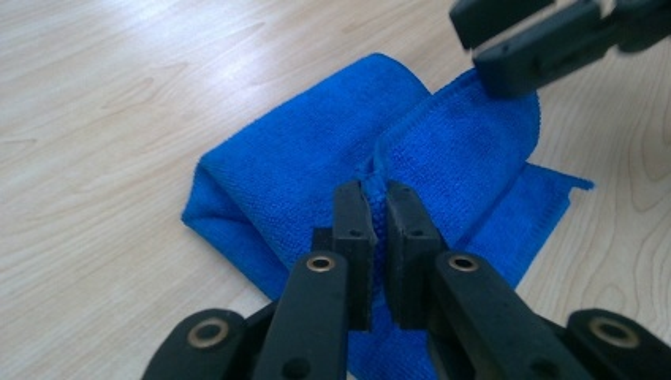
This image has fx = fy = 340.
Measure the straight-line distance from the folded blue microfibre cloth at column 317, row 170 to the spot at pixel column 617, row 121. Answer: 211mm.
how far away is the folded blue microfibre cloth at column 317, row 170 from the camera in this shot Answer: 160mm.
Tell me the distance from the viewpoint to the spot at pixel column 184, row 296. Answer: 147mm.
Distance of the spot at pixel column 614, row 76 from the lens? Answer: 255mm.
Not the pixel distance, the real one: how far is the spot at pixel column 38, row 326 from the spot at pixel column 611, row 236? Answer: 267mm.
